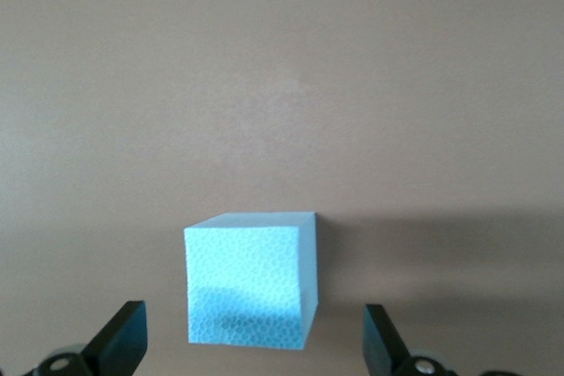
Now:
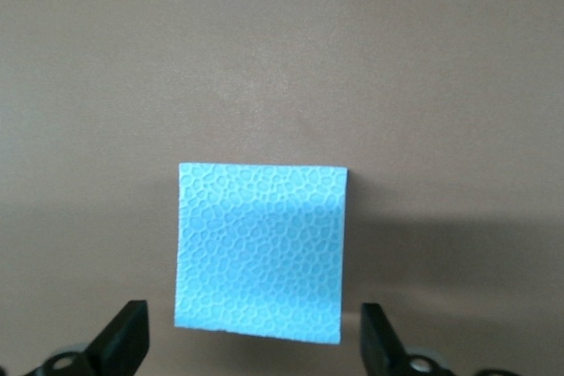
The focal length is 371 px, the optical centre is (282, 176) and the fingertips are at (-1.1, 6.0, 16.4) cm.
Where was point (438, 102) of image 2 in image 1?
[381, 157]
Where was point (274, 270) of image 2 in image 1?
[255, 300]
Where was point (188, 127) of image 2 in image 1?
[191, 186]
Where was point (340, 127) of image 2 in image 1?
[308, 181]
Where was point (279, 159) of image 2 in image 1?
[263, 207]
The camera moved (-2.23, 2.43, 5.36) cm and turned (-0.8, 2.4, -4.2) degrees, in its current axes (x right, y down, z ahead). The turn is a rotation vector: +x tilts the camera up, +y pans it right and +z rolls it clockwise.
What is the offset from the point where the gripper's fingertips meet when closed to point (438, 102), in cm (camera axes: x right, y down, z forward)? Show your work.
Same point in image 1: (381, 157)
Lens distortion: small
Corrected for the turn = (381, 157) rotated by (0.8, -2.4, 4.2) degrees = (366, 159)
Parallax in x = 366 − 438 = -72 px
Pixels from centre = 366 − 282 = 84 px
Depth = (focal length × move right − pixels from centre × move ahead) ÷ parallax = (371 × (-2.23) − 84 × 5.36) ÷ (-72) = (-827.33 − 450.24) ÷ (-72) = -1277.57 ÷ (-72) = 17.7 cm
Right of the camera = (x − centre x) × depth ÷ focal length = (438 − 282) × 17.7 ÷ 371 = 7.4 cm
Down from the camera = (y − centre y) × depth ÷ focal length = (102 − 176) × 17.7 ÷ 371 = -3.5 cm
From the fingertips = (right, down, depth) − fingertips = (7.4, -3.5, 17.7) − (-1.1, 6.0, 16.4) = (8.5, -9.5, 1.3) cm
Is that point where the fingertips would close? no
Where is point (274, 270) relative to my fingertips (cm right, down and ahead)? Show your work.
Same point in image 1: (255, 300)
Lens distortion: small
Corrected for the turn = (255, 300) rotated by (0.8, -2.4, 4.2) degrees = (231, 292)
Parallax in x = 231 − 274 = -43 px
Pixels from centre = 231 − 282 = -51 px
Depth = (focal length × move right − pixels from centre × move ahead) ÷ parallax = (371 × (-2.23) − (-51) × 5.36) ÷ (-43) = (-827.33 − (-273.36)) ÷ (-43) = -553.97 ÷ (-43) = 12.9 cm
Right of the camera = (x − centre x) × depth ÷ focal length = (274 − 282) × 12.9 ÷ 371 = -0.3 cm
Down from the camera = (y − centre y) × depth ÷ focal length = (270 − 176) × 12.9 ÷ 371 = 3.3 cm
From the fingertips = (right, down, depth) − fingertips = (-0.3, 3.3, 12.9) − (-1.1, 6.0, 16.4) = (0.8, -2.7, -3.5) cm
Is that point where the fingertips would close? no
